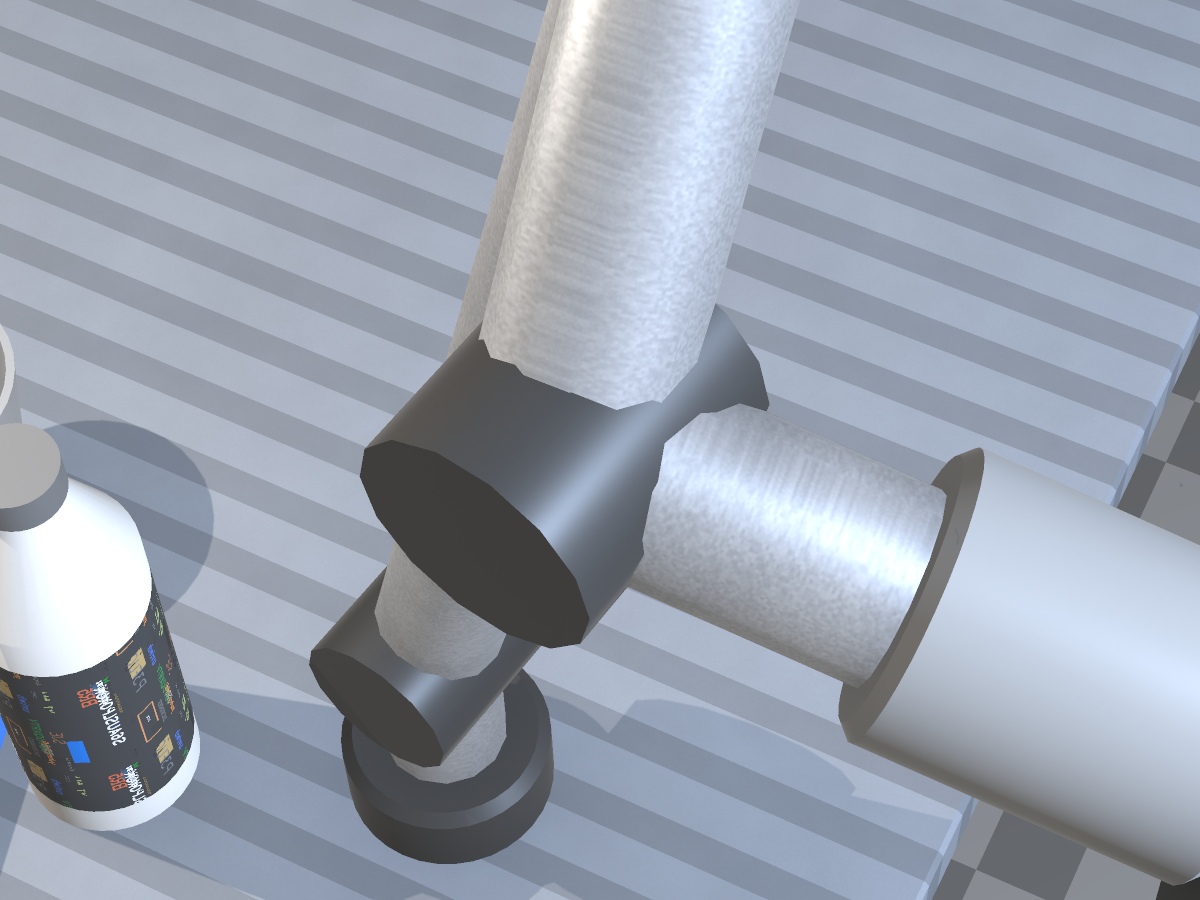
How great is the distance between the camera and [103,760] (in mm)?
912

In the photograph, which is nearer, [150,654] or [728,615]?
[728,615]

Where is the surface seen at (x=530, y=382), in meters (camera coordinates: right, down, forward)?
(-0.013, -0.012, 0.506)

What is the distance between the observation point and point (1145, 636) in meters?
0.505

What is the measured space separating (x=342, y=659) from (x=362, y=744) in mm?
79

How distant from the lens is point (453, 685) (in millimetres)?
858

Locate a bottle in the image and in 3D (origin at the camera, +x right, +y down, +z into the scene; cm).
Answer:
(85, 648), at (-15.8, 6.1, 85.5)

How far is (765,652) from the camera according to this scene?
3.237ft

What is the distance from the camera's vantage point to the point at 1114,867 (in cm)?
167.4

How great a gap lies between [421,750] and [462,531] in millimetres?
367

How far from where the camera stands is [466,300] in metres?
0.674

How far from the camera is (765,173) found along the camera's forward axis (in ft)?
3.632

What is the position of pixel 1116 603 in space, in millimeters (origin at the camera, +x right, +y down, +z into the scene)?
(94, 28, 506)

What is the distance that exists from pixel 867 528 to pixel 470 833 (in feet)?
1.423

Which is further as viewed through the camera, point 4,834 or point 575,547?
point 4,834

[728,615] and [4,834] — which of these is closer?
[728,615]

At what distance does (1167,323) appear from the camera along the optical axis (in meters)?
1.062

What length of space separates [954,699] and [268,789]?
19.45 inches
